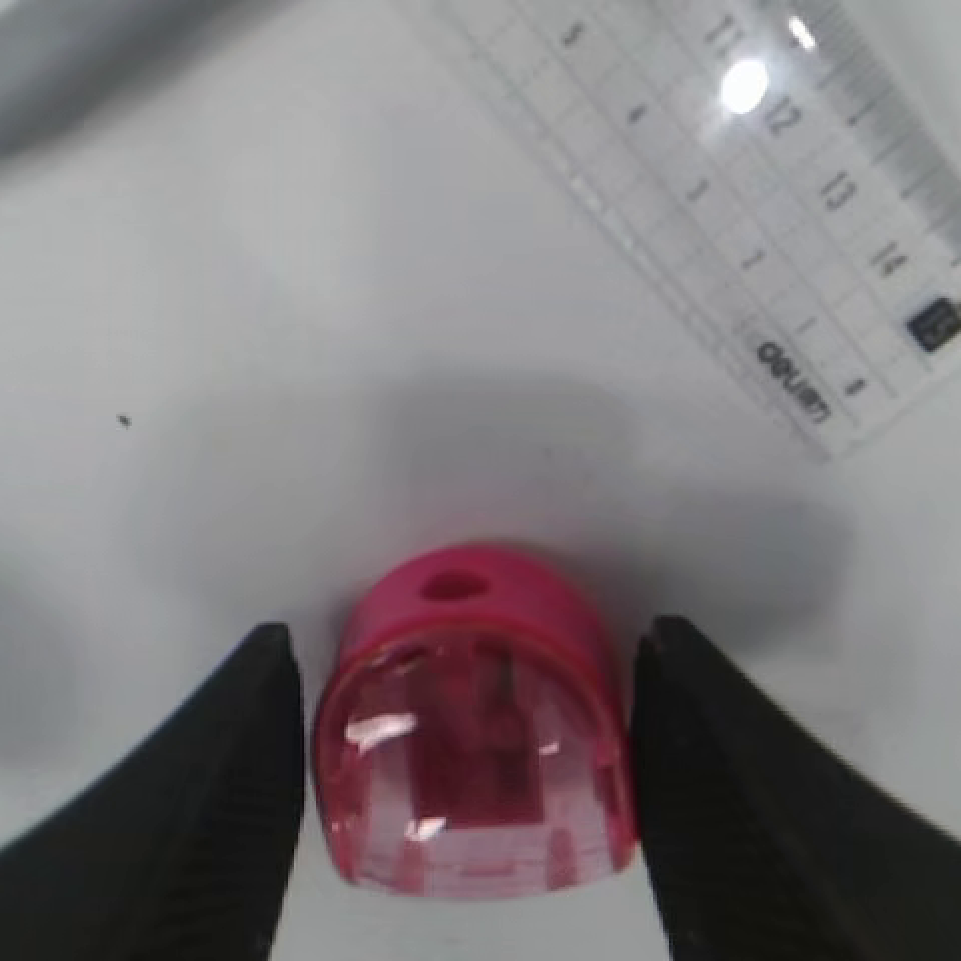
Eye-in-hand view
1. Determine whether the pink pencil sharpener is wider than 2.5 inches.
no
2. From where this photo was taken, how far away is the pink pencil sharpener? No need to be exact.
4 inches
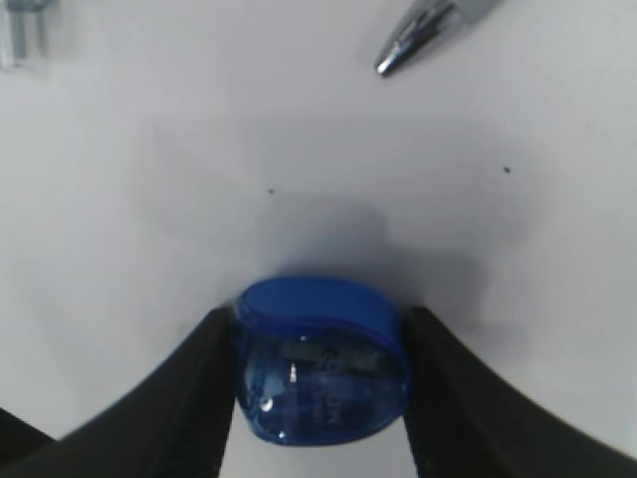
3. Determine whether the blue pencil sharpener is wider than 4 inches.
no
4. From where this photo was taken, how far away is the blue pencil sharpener? No need to be exact.
4 inches
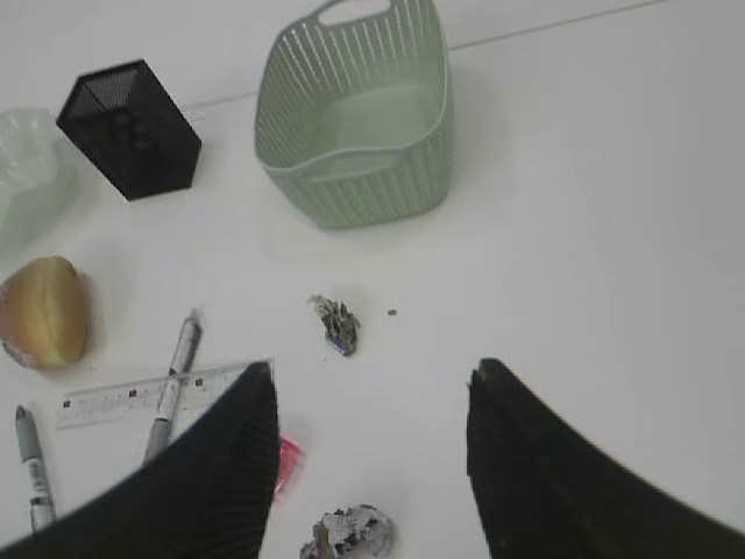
5. From where this photo was taken, how far away is the basket? No need to be exact.
17 inches
